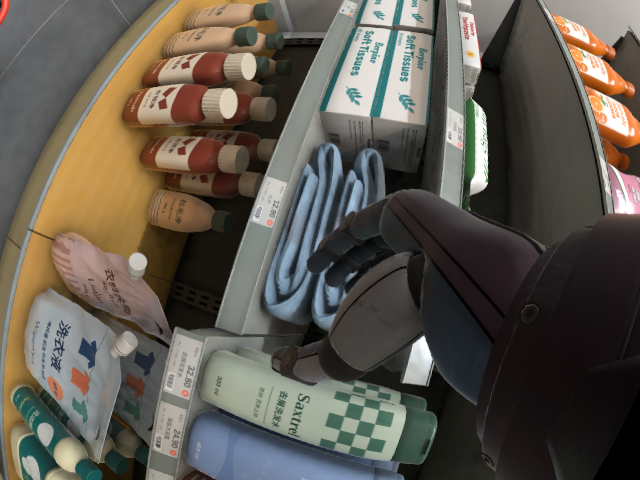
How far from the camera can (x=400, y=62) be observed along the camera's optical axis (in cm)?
37.9

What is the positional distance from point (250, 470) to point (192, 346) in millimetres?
117

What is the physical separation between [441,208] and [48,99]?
0.650m

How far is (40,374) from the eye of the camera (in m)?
0.265

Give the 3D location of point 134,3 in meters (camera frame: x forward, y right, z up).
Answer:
(0.425, -0.424, 0.540)

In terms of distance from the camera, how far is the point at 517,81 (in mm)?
569

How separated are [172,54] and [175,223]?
0.342 m

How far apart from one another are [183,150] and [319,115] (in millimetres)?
254

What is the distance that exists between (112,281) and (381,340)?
0.372 m

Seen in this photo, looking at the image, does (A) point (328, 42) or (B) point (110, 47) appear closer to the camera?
(A) point (328, 42)

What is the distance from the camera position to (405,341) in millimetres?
77

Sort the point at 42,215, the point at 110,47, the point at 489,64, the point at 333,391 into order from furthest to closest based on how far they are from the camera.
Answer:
the point at 489,64 > the point at 110,47 > the point at 42,215 > the point at 333,391

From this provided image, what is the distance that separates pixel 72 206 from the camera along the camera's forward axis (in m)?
0.368

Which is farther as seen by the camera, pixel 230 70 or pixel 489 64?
pixel 489 64

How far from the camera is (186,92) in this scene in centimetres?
38.1

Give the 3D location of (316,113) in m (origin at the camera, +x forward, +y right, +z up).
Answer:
(0.363, -0.005, 0.165)

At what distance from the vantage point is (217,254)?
2.284ft

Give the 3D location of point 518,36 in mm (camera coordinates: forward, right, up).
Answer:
(531, 531, 545)

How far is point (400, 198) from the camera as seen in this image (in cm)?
10.6

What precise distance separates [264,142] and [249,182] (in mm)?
101

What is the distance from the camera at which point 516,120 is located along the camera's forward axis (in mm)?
583

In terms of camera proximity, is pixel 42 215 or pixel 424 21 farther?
pixel 424 21

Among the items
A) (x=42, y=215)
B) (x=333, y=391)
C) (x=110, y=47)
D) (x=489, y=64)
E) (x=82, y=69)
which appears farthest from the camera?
(x=489, y=64)
